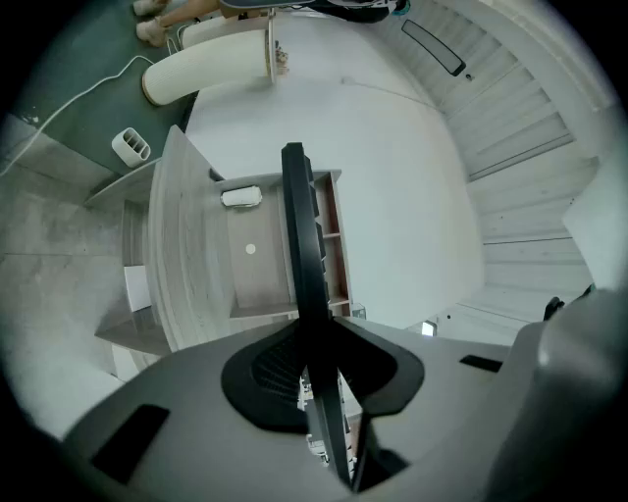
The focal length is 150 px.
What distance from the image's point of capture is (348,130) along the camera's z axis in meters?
0.826

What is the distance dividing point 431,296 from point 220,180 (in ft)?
4.939

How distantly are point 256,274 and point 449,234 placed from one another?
1403 mm

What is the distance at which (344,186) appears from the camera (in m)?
0.808

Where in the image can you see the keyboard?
[305,265]

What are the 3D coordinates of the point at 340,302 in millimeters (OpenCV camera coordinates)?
(117, 255, 674)

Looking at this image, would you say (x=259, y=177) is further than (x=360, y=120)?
No

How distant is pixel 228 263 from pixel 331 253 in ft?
1.707

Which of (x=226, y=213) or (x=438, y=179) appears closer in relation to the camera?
(x=226, y=213)

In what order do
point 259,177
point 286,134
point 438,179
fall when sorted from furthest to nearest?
1. point 438,179
2. point 286,134
3. point 259,177

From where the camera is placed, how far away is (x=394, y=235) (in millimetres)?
850

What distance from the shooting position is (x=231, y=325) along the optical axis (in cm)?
55.7

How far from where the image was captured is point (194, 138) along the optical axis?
0.673 metres

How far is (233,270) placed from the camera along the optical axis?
2.313 feet

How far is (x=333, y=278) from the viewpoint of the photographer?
30.02 inches

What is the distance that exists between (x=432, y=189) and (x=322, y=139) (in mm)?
889

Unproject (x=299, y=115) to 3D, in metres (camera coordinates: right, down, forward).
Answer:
(-0.103, -0.883, 0.777)

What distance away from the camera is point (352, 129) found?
831mm
